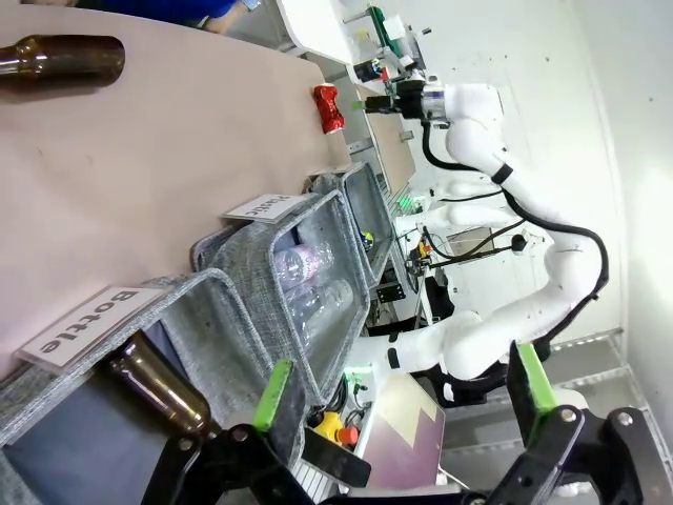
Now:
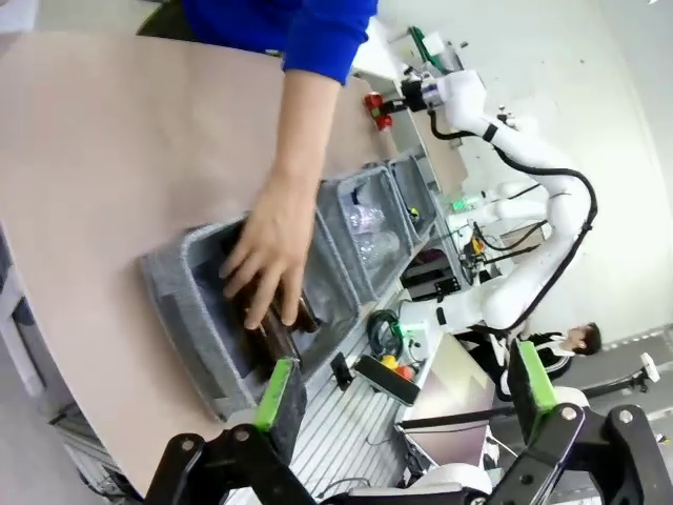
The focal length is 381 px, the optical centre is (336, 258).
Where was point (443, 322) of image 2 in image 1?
[395, 365]
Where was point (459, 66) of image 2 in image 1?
[417, 54]
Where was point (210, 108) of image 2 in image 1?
[71, 116]
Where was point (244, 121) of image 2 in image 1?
[129, 131]
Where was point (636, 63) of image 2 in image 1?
[606, 67]
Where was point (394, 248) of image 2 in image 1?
[347, 303]
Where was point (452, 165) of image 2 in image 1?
[401, 160]
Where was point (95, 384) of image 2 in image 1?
out of view
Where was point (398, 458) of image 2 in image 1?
out of view
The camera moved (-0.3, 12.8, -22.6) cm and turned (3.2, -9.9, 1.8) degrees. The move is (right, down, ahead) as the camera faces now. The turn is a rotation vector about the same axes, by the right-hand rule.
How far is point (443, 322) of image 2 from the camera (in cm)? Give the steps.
In image 1: (395, 365)
Lens distortion: small
With the camera's turn undone = (395, 365) rotated by (-3.2, 9.9, -1.8) degrees = (471, 391)
Parallax in y = 391 - 322 = 69 px
Pixels from centre = 391 - 258 = 133 px
Depth = (focal length * move down - pixels from centre * move ahead) / parallax = (381 * 12.8 - 133 * (-22.6)) / 69 = (4876.8 - (-3005.8)) / 69 = 7882.6 / 69 = 114.2 cm
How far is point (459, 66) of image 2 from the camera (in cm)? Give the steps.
In image 1: (417, 54)
Lens distortion: too large to triangulate
Depth ≈ 223.8 cm
